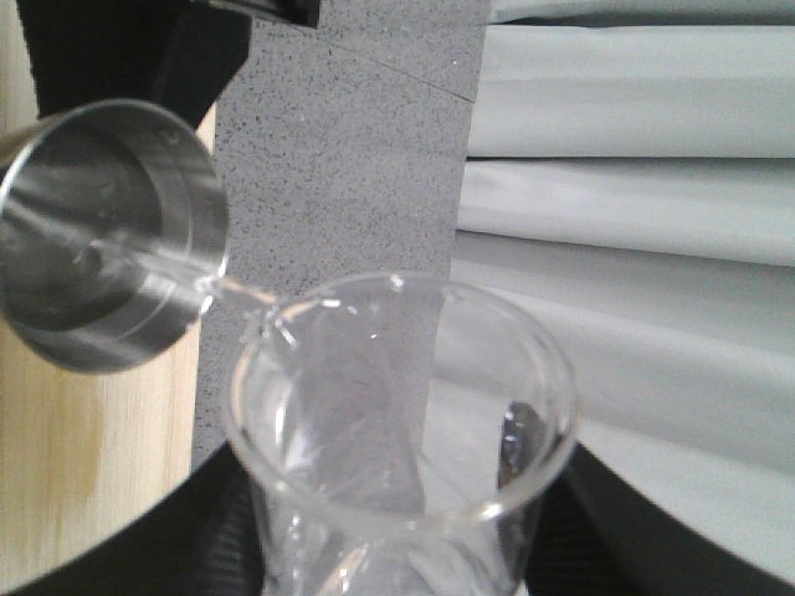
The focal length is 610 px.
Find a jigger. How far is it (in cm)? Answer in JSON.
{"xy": [112, 173], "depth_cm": 12.4}
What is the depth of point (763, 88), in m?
0.449
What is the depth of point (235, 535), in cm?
8.3
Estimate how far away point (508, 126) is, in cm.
55.8
